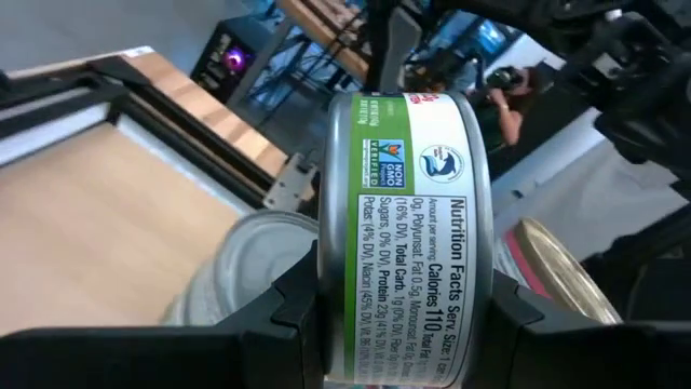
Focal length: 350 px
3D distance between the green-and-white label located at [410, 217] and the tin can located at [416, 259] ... 8 millimetres
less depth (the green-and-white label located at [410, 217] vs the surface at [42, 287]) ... the green-and-white label located at [410, 217]
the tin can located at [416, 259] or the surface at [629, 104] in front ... the tin can located at [416, 259]
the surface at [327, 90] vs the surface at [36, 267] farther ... the surface at [327, 90]
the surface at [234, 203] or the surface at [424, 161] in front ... the surface at [424, 161]
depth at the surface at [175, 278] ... 215 millimetres
